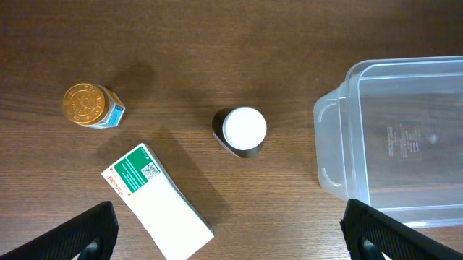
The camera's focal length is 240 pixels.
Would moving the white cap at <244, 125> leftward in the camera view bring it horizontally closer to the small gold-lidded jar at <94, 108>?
yes

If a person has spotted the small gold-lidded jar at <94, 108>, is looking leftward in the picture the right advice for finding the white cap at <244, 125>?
no

